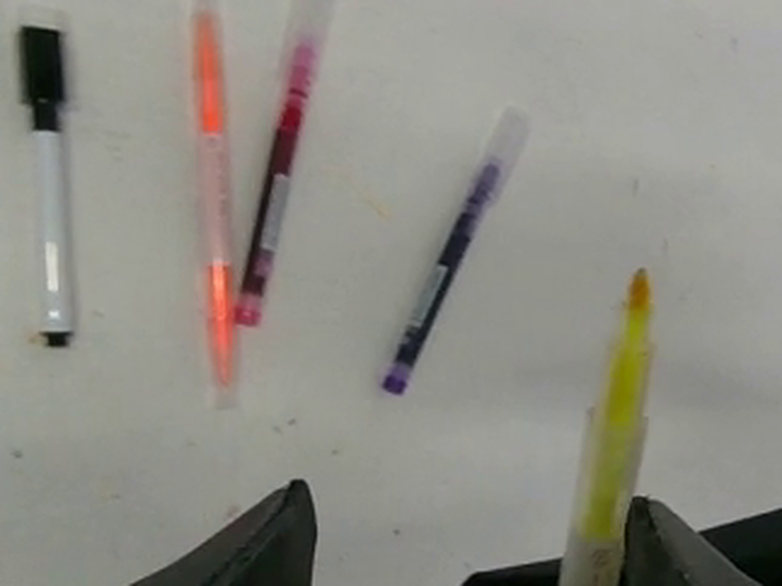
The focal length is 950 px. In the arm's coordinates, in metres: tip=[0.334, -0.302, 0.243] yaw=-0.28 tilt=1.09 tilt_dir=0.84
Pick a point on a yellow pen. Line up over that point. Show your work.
Yellow pen: at (618, 427)
Spot straight below the gripper: (73, 470)
Error right in the image ≈ 0.014 m
Error up in the image ≈ 0.013 m
Image right, in the arm's axes = (cos(yaw), sin(yaw)) = (cos(-0.28), sin(-0.28)) = (0.961, -0.276)
Image up, in the arm's axes = (-sin(yaw), cos(yaw)) = (0.276, 0.961)
Move = error right * image right + error up * image up = 0.014 * (0.961, -0.276) + 0.013 * (0.276, 0.961) = (0.017, 0.009) m
Target = tip + move = (0.334, -0.302) + (0.017, 0.009) = (0.351, -0.293) m
Distance to move = sqrt(0.017^2 + 0.009^2) = 0.019 m
Lined up before moving (within 0.02 m)? 0.019 < 0.02, so yes
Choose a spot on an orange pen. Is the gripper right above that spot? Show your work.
Orange pen: at (214, 185)
Spot straight below the gripper: (73, 470)
Error right in the image ≈ 0.043 m
Error up in the image ≈ 0.104 m
Image right, in the arm's axes = (cos(yaw), sin(yaw)) = (cos(-0.28), sin(-0.28)) = (0.961, -0.276)
Image up, in the arm's axes = (-sin(yaw), cos(yaw)) = (0.276, 0.961)
Move = error right * image right + error up * image up = 0.043 * (0.961, -0.276) + 0.104 * (0.276, 0.961) = (0.070, 0.088) m
Target = tip + move = (0.334, -0.302) + (0.070, 0.088) = (0.404, -0.214) m
Distance to move = sqrt(0.070^2 + 0.088^2) = 0.112 m
Lined up (within 0.02 m)? 0.112 >= 0.02, so no
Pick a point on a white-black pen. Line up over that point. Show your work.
White-black pen: at (42, 64)
Spot straight below the gripper: (73, 470)
Error right in the image ≈ -0.018 m
Error up in the image ≈ 0.133 m
Image right, in the arm's axes = (cos(yaw), sin(yaw)) = (cos(-0.28), sin(-0.28)) = (0.961, -0.276)
Image up, in the arm's axes = (-sin(yaw), cos(yaw)) = (0.276, 0.961)
Move = error right * image right + error up * image up = -0.018 * (0.961, -0.276) + 0.133 * (0.276, 0.961) = (0.019, 0.133) m
Target = tip + move = (0.334, -0.302) + (0.019, 0.133) = (0.353, -0.169) m
Distance to move = sqrt(0.019^2 + 0.133^2) = 0.134 m
Lined up before moving (within 0.02 m)? 0.134 >= 0.02, so no
